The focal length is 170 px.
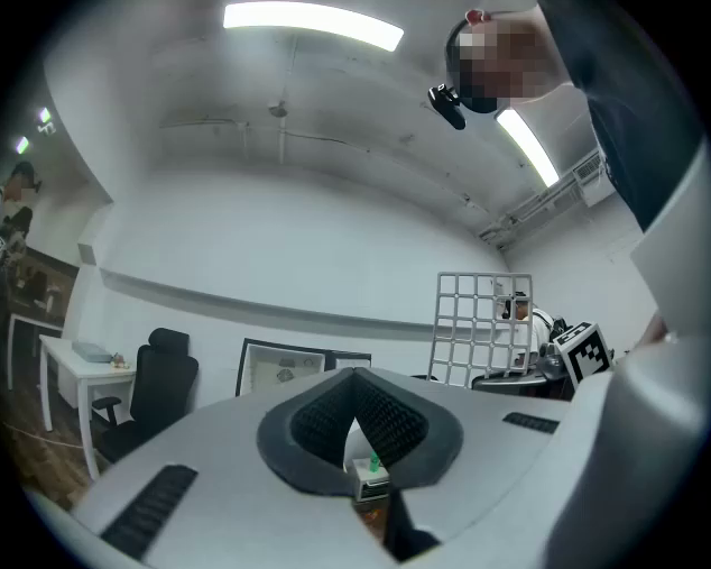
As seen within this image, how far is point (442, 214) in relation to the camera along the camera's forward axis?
230.7cm

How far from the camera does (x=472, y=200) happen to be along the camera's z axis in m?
1.823

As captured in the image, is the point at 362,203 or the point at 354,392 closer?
the point at 354,392

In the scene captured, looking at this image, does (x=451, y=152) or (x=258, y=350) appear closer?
(x=258, y=350)

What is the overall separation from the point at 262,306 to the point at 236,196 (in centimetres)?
111.6

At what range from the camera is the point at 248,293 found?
111.0 cm

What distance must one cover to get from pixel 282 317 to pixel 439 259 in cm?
179.9

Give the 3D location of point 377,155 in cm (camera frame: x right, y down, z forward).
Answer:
(23.4, -137.5, 153.7)

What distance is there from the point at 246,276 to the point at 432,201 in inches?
94.66

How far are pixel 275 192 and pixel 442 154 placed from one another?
1.961 metres

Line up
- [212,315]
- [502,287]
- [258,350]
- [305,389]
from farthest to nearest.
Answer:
[502,287]
[212,315]
[258,350]
[305,389]

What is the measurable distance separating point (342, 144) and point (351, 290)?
1489mm

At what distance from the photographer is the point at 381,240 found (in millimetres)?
1694

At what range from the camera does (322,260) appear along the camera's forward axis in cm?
139.9

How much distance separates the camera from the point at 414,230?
193.2 centimetres

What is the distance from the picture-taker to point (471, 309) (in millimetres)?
1837

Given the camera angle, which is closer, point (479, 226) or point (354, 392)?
point (354, 392)

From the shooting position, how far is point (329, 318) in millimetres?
1371

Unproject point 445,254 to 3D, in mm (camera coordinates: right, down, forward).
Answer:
(1152, -387, 1995)

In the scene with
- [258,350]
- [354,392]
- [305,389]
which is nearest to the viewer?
[305,389]

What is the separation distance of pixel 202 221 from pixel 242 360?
133.0 centimetres

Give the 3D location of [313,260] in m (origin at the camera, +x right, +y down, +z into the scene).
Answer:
(-0.349, -0.196, 1.372)

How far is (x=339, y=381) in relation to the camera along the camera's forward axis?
0.091m
